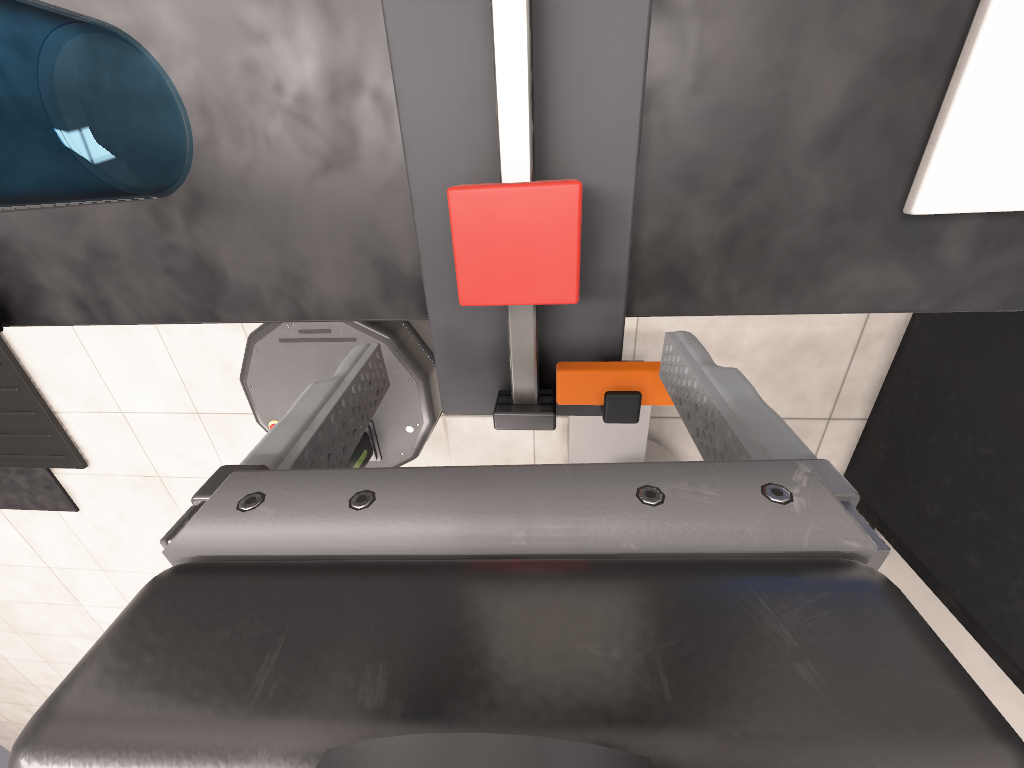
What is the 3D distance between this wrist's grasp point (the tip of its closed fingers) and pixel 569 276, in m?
0.045

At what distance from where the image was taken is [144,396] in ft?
4.724

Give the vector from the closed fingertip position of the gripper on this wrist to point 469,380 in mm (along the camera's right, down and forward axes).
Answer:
(-29, 8, 83)

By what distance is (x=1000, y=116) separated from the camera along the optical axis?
168 millimetres

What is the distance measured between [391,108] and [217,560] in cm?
20.4

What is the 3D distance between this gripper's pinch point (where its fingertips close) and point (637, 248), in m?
0.100

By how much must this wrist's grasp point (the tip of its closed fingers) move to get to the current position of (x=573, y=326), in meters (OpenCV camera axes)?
(0.031, -0.022, 0.061)

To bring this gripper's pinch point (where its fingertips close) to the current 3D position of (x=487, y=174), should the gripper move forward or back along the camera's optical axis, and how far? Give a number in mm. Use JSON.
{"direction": "forward", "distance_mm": 30}

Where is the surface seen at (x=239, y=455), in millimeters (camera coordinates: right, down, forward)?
(-1025, 269, 1531)

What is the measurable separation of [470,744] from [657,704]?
20 mm

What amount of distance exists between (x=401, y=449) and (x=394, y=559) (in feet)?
3.592

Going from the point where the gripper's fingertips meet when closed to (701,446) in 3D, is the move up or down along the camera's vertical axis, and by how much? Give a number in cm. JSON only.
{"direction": "down", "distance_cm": 2.9}

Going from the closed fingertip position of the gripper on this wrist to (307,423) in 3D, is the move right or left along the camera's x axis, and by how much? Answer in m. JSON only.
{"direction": "left", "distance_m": 0.062}

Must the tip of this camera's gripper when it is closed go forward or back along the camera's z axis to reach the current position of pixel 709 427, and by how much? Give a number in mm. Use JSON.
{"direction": "back", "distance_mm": 48}

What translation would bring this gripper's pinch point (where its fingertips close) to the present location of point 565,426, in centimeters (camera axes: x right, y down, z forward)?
(17.2, 14.9, 117.4)

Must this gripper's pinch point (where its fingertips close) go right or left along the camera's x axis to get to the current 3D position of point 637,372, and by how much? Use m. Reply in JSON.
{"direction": "right", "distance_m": 0.056}

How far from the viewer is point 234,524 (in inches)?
2.74

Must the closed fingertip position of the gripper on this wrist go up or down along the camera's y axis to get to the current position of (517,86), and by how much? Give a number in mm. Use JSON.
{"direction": "up", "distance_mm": 108}

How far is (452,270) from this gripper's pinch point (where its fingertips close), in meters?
0.081

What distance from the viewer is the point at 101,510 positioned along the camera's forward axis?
175.6 cm
